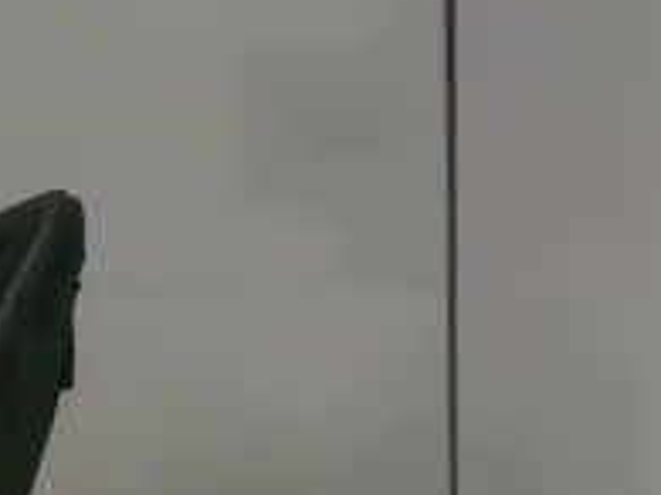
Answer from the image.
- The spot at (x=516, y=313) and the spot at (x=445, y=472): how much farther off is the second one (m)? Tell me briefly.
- Something like 0.070 metres.
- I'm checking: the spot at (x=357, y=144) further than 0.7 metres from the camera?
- no
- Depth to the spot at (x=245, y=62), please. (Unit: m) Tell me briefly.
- 0.294 metres or so.
